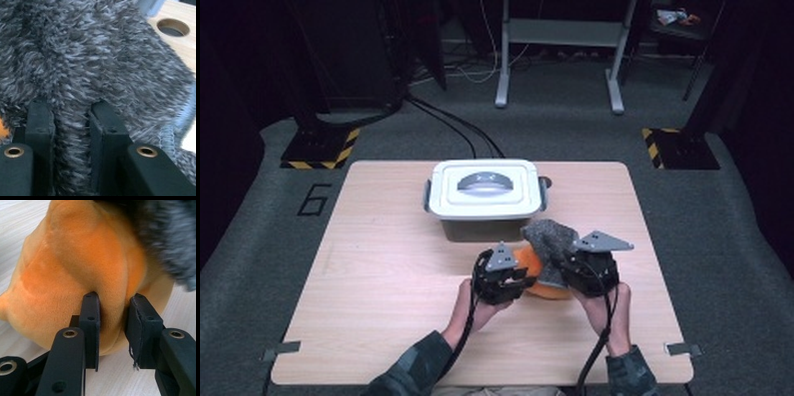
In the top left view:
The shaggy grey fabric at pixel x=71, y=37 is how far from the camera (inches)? 3.5 inches from the camera.
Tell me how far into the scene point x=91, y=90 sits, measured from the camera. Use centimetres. Estimated at 9.2 centimetres.
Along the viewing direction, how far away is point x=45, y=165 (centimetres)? Somewhere near 7.4 centimetres.
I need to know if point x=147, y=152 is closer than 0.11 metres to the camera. Yep.
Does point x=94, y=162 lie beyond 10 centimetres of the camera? Nope.
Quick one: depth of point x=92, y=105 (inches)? Close to 3.6 inches.
